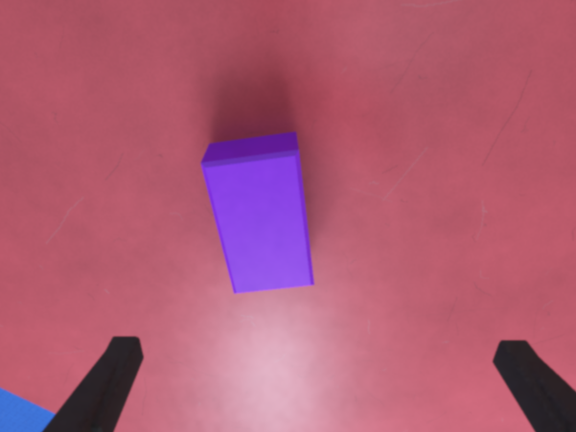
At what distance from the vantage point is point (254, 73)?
0.437ft

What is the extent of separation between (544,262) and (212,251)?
0.146 metres

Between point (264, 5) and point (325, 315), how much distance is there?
0.133 meters

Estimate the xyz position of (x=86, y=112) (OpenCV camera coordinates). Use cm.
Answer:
(-7.1, -3.7, 13.8)

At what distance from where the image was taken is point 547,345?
0.660ft

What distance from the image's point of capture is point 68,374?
205 millimetres

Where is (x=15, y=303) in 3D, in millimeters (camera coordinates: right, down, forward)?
(-129, 41, 180)

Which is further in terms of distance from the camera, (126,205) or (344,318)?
(344,318)

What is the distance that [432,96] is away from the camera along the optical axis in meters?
0.139

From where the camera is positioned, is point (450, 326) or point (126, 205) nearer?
point (126, 205)

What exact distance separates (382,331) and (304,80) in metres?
0.126

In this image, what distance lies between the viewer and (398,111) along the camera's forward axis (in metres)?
0.141

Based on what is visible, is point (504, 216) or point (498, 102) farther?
point (504, 216)

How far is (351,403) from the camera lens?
222mm

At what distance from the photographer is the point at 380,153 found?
14.8 cm

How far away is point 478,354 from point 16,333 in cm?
23.5

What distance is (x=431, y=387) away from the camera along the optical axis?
21.6 centimetres
